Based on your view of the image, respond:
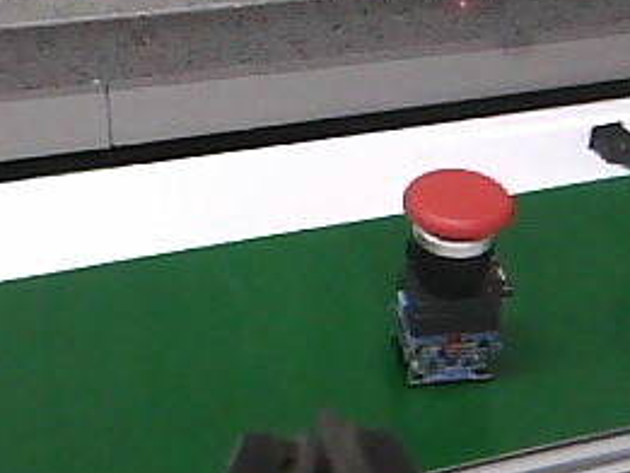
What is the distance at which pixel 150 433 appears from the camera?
41.8cm

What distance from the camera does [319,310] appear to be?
0.474 m

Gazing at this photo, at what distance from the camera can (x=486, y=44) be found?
2.298 ft

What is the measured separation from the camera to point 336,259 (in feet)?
1.647

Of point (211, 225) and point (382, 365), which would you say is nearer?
point (382, 365)

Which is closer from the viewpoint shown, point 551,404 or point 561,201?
point 551,404

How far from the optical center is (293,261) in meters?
0.500

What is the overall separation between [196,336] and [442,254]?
11.3 cm

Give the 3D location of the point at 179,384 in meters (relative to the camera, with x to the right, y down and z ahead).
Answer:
(-0.050, 0.055, 0.439)

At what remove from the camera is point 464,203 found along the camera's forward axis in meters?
0.398

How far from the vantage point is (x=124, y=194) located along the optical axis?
0.661m

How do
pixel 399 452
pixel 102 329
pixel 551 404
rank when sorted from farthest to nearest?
pixel 102 329
pixel 551 404
pixel 399 452

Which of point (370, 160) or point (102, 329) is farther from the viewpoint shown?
point (370, 160)

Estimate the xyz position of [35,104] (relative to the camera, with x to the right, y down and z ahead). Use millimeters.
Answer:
(-155, -73, 653)

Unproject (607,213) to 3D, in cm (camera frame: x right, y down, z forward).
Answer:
(13.0, -1.0, 52.9)

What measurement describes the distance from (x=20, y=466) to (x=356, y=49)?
1.155 ft

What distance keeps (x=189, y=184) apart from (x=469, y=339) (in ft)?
0.929

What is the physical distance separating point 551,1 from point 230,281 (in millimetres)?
306

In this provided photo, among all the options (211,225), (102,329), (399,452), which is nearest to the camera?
(399,452)

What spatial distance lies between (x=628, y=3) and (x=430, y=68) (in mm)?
123

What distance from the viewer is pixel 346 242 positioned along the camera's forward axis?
1.678ft

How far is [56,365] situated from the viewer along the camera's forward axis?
0.446 metres

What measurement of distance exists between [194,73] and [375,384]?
281mm
